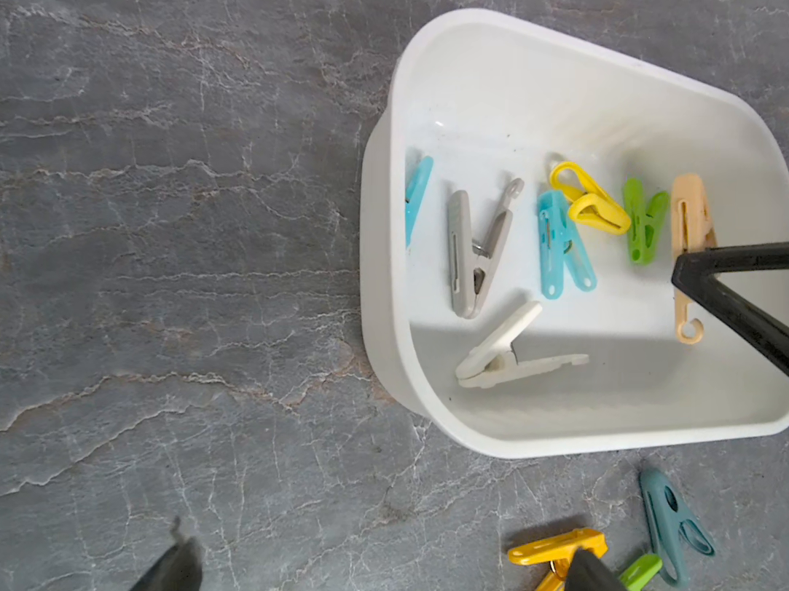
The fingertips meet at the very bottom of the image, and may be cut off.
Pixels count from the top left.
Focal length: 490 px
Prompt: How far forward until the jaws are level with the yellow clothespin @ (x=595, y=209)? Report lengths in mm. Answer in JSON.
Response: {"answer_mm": 195}

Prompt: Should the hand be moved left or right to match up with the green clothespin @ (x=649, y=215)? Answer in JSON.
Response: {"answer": "right"}

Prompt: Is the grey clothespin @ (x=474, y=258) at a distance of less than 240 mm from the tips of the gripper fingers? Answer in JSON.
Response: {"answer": true}

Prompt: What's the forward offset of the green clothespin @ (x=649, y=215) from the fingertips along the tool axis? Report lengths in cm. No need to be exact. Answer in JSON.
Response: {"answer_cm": 23}

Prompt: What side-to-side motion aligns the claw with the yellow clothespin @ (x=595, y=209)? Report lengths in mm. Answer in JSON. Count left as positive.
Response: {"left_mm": -120}

